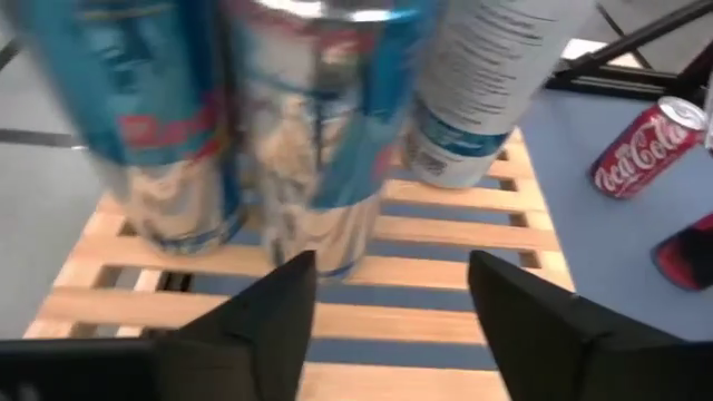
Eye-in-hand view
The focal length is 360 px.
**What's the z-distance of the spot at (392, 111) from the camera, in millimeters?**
110 mm

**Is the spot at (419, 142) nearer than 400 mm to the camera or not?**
Yep

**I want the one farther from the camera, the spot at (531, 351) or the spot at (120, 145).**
The spot at (120, 145)

